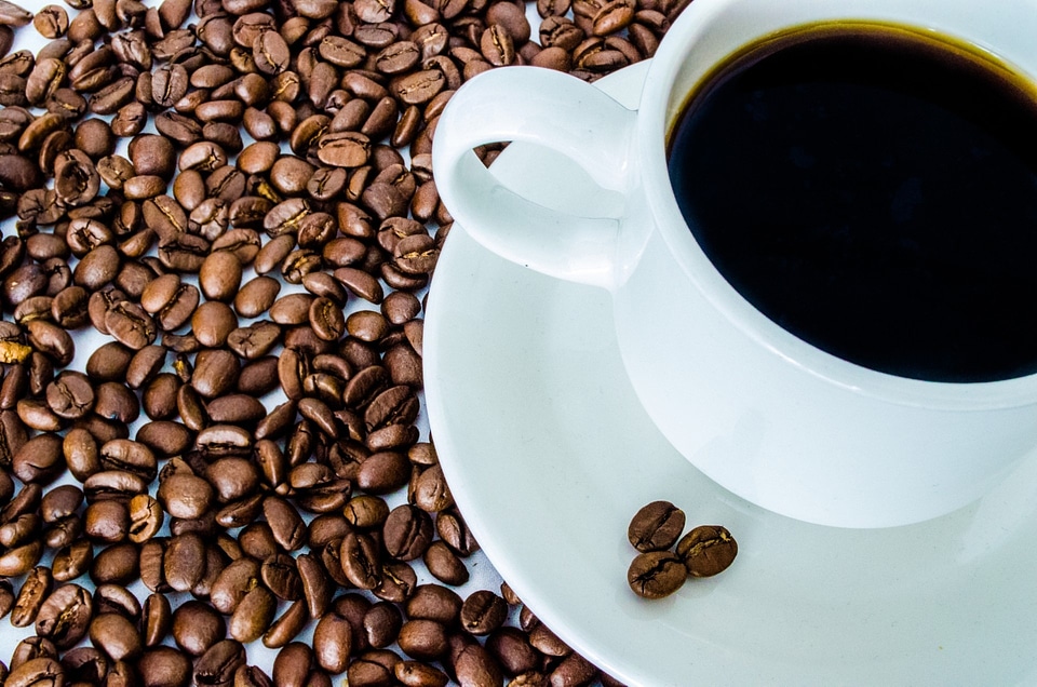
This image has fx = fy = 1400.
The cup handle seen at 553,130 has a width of 3.2 cm.
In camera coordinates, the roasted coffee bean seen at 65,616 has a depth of 29.0 cm.
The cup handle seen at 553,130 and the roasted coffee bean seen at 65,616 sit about 15.3 cm from each other.
